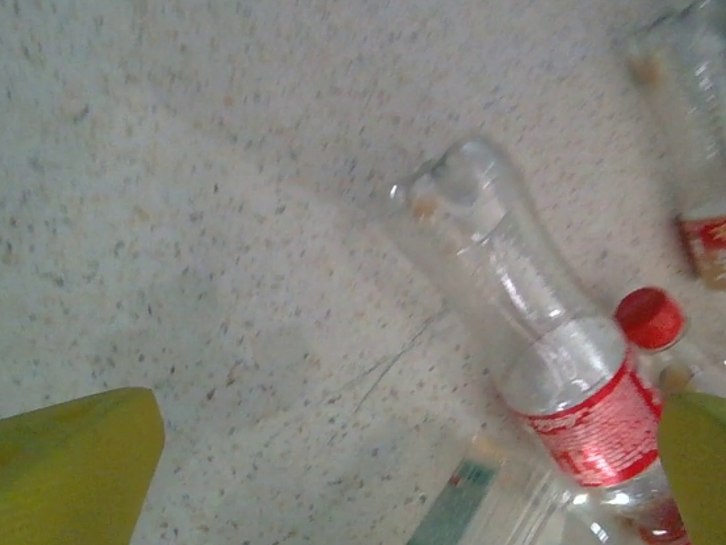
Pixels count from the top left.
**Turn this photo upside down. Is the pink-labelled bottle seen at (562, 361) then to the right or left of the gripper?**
Left.

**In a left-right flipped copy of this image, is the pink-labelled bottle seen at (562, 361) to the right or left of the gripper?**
Left.

